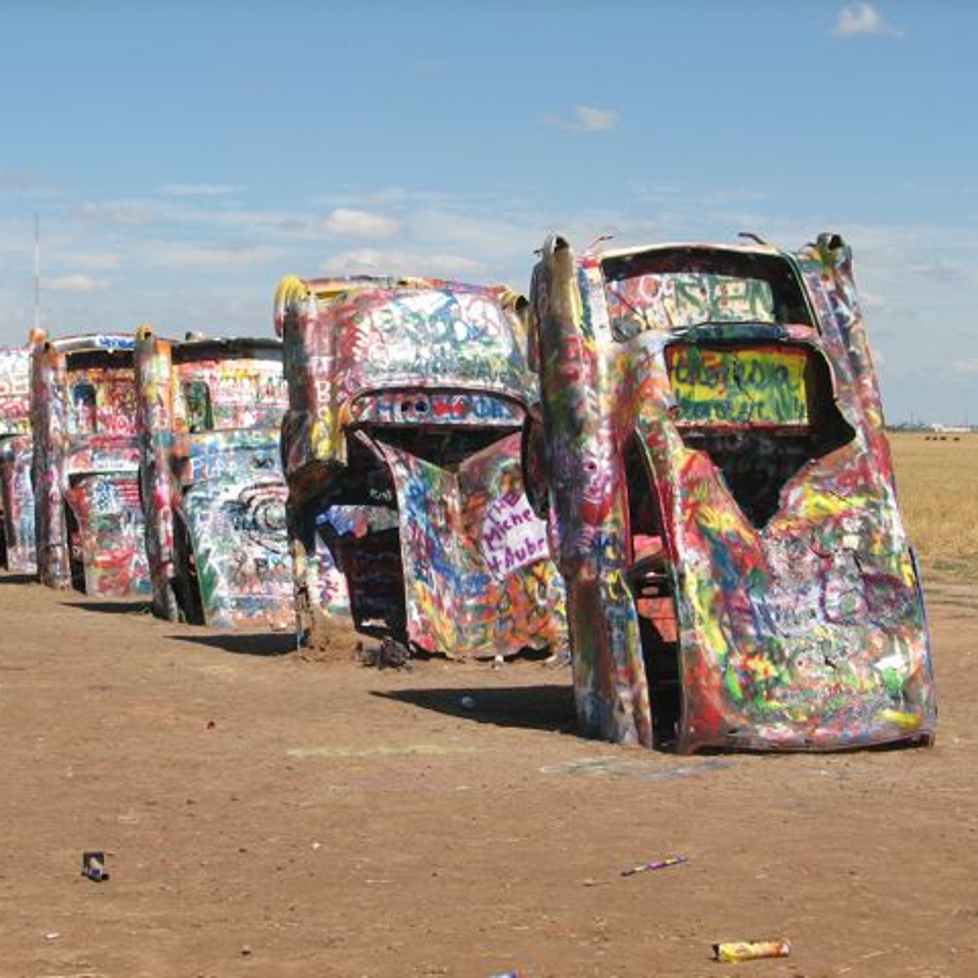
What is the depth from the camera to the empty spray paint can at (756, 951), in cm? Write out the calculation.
Edges: (712, 953), (790, 948)
Actual size across the line of sight ≈ 23.6 cm
Size in the image = √((790 - 712)² + (953 - 948)²) = 78 px
Focal length ≈ 2000 px
Depth = focal length · actual size / size in the image = 2000 · 23.6 / 78 = 605.1 cm
